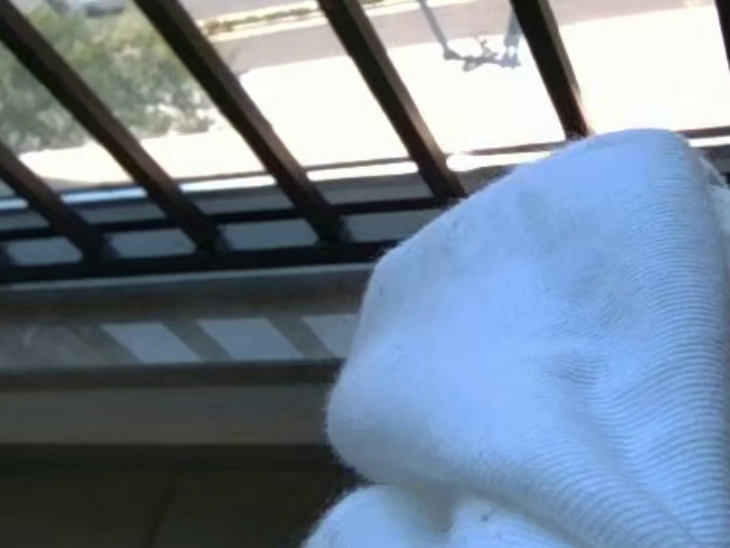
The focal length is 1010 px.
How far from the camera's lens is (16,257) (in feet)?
3.430

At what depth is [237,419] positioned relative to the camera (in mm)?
1104

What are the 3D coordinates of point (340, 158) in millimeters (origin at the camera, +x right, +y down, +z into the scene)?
(-18, -95, 851)

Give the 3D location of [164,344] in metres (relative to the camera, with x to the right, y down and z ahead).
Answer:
(-0.174, 0.064, 0.964)

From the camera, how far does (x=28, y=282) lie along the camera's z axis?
3.459 ft

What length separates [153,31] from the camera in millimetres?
761

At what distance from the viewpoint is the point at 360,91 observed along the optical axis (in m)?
0.766

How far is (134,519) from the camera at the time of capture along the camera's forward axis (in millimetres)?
1220

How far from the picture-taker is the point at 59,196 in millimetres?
984

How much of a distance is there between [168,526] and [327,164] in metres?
0.534

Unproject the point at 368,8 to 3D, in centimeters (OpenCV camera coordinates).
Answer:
(0.4, -17.5, 67.6)

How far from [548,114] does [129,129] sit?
1.125 feet

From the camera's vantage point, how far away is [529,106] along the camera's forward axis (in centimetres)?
73.6

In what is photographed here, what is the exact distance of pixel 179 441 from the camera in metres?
1.183
